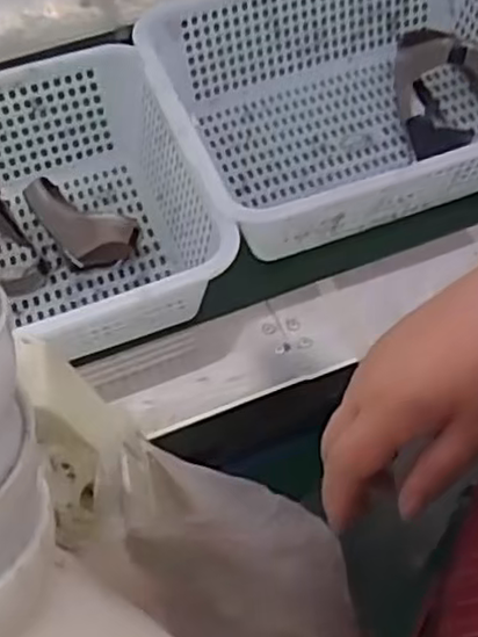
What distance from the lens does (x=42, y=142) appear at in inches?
30.57

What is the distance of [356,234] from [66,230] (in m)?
0.267

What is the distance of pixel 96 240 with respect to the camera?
2.295 feet

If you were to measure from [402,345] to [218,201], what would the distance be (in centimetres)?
30.8

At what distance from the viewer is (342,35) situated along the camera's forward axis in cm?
85.9

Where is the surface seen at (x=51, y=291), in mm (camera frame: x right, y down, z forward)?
(-170, -24, 725)

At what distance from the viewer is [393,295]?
26.90 inches

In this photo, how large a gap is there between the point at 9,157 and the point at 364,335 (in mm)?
389

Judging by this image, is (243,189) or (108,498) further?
(243,189)

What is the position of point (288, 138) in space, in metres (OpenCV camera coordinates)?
(0.051, -0.187, 0.821)

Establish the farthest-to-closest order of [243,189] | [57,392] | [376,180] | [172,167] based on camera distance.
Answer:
1. [243,189]
2. [172,167]
3. [376,180]
4. [57,392]

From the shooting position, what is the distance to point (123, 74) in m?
0.755

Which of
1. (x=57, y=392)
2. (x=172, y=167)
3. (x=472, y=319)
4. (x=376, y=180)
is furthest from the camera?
(x=172, y=167)

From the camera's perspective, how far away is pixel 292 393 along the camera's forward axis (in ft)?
2.112

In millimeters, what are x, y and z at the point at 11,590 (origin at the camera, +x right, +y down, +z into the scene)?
(-62, 74, 219)

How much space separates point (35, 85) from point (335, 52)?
0.328 m

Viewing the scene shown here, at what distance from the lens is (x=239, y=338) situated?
0.659 meters

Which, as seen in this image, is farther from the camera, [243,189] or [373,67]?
[373,67]

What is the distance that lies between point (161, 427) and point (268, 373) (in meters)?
0.096

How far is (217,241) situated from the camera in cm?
63.2

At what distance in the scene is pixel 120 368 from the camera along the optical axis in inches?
25.76

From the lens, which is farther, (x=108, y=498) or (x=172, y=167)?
(x=172, y=167)

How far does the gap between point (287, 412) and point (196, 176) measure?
0.213m
